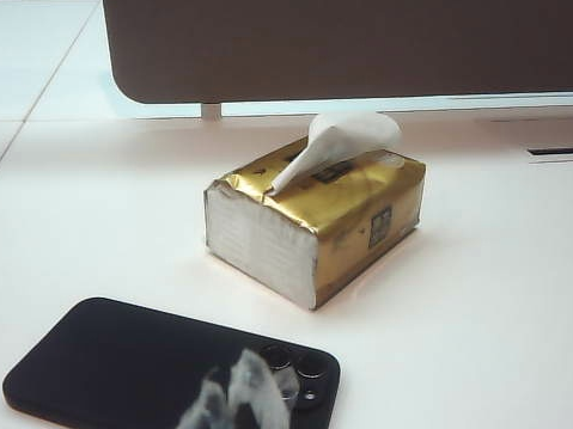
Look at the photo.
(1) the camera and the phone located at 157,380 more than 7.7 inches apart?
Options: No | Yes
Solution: Yes
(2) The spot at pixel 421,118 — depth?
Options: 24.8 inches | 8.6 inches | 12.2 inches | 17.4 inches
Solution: 24.8 inches
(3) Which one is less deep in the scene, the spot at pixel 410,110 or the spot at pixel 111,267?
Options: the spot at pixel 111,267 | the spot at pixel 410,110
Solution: the spot at pixel 111,267
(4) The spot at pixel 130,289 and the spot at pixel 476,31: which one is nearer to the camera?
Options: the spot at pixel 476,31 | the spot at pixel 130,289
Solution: the spot at pixel 130,289
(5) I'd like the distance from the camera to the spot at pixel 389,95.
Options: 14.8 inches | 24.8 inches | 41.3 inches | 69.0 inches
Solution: 24.8 inches
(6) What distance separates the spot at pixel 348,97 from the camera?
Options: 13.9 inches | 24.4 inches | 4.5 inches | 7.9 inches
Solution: 24.4 inches
